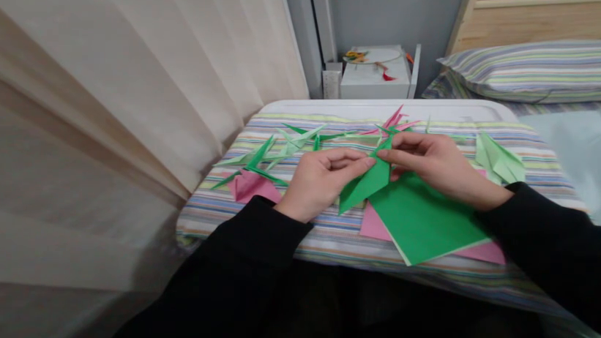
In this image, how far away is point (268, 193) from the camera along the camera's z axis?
0.333 metres

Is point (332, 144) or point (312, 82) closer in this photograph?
point (332, 144)

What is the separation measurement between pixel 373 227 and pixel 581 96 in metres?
0.894

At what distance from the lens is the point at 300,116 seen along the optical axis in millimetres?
438

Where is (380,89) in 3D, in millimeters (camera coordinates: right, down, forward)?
(267, -355, 710)

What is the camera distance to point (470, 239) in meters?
0.241

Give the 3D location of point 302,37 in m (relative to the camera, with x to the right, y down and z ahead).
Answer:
(0.003, -0.567, 0.686)

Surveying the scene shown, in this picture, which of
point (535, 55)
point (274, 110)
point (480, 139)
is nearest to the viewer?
point (480, 139)

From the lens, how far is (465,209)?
257mm

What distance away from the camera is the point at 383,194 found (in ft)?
0.992

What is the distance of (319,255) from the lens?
300 mm

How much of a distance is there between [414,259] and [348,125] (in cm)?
27.5

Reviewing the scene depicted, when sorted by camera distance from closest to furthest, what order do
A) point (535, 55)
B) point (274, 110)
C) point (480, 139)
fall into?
point (480, 139) → point (274, 110) → point (535, 55)

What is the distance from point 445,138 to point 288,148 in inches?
8.55

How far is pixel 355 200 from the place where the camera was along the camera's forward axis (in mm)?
268

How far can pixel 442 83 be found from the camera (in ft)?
3.177

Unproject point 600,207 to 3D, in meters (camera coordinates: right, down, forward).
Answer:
(0.494, 0.087, 0.333)

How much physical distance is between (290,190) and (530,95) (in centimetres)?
85.6

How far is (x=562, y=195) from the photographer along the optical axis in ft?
0.818

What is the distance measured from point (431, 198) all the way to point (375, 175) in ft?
0.294

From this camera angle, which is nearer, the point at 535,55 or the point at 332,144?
the point at 332,144

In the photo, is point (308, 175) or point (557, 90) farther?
point (557, 90)

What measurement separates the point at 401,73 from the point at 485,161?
624 millimetres
